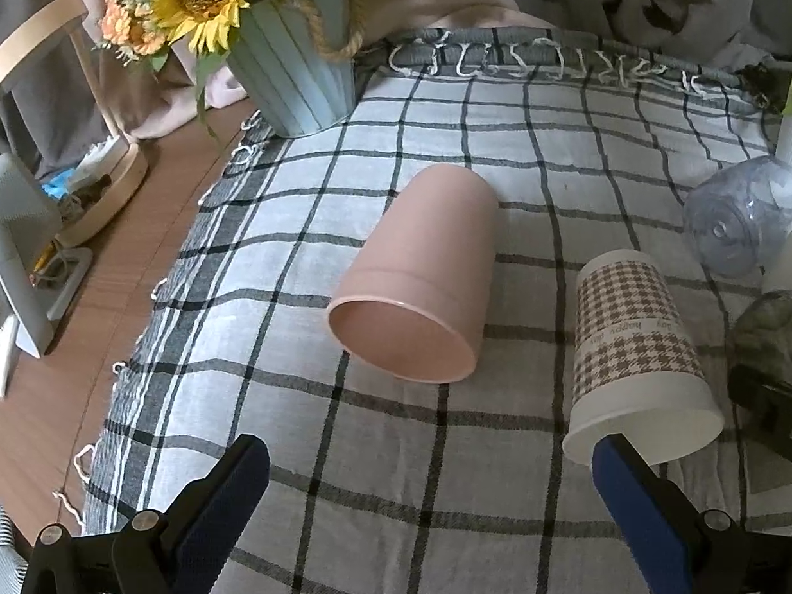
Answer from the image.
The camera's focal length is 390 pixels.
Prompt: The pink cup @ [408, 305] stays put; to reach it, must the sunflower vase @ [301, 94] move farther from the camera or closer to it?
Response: closer

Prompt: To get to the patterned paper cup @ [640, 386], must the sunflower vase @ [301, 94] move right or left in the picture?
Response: right

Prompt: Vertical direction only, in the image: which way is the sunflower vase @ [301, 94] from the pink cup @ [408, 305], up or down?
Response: up

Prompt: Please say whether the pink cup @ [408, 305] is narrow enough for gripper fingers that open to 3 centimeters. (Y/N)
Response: N.

